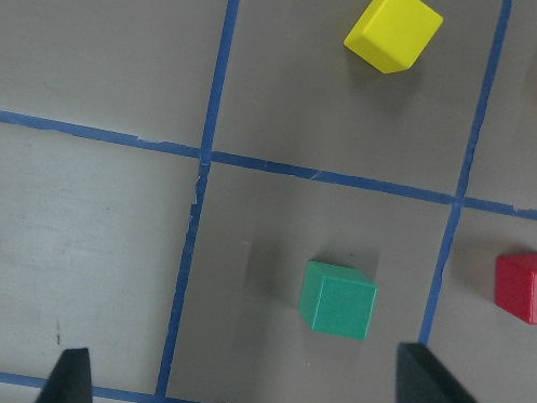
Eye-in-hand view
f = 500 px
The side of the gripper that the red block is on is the right.
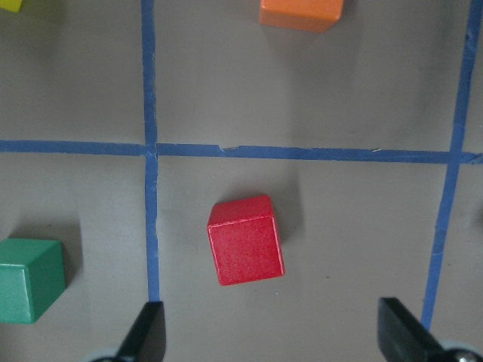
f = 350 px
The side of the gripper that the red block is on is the left.
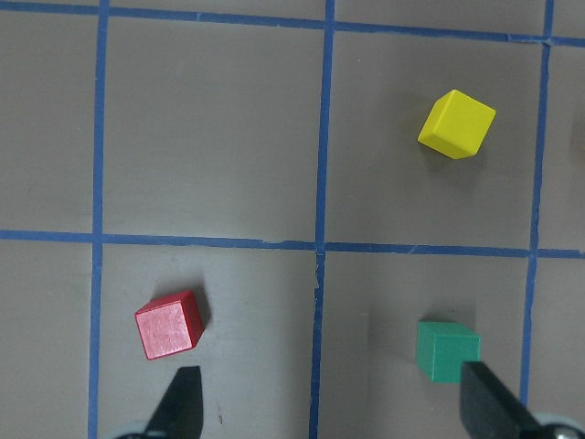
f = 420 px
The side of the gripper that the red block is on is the left.
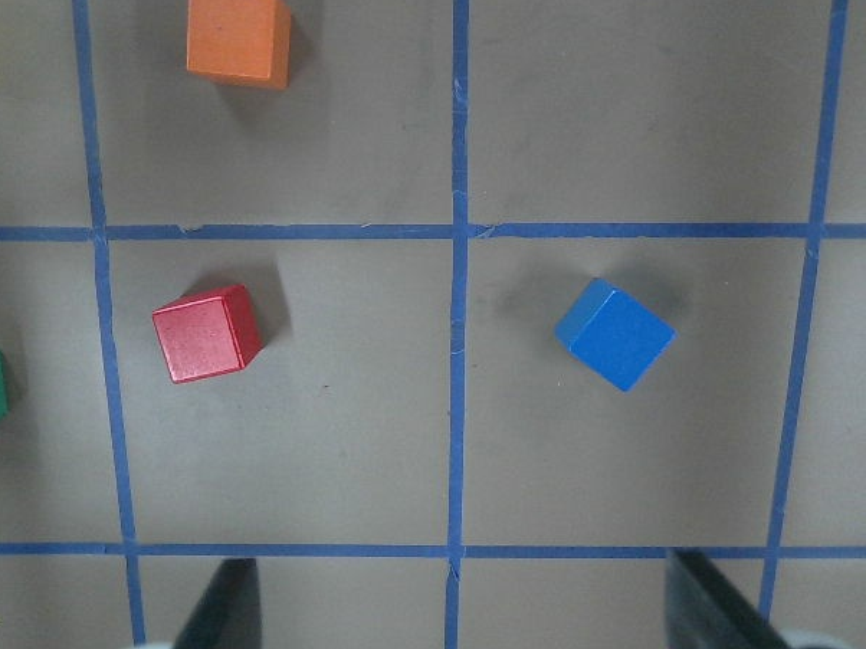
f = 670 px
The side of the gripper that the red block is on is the left.
